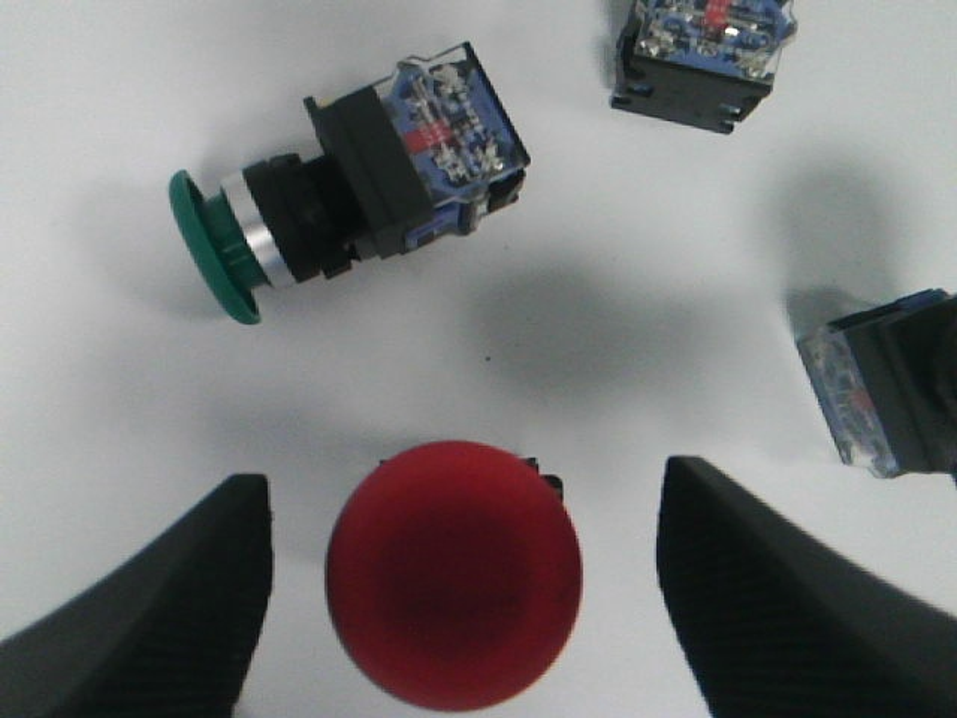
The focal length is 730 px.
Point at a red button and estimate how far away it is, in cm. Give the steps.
Position in the image: (453, 561)
Edges: (326, 575), (580, 575)
Size in pixels = 580 - 326 = 254 px
Actual size ≈ 4.0 cm
Depth = focal length * actual size / size in pixels = 730 * 4.0 / 254 = 11.5 cm
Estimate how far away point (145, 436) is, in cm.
19.6
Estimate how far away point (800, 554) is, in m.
0.08
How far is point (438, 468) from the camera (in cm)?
11.7
